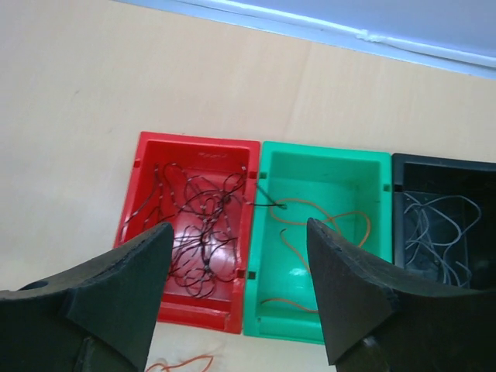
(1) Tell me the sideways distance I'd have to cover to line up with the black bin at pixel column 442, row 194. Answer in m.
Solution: Roughly 0.218 metres to the right.
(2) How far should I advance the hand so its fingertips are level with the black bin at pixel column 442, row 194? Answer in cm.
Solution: Estimated 12.7 centimetres.
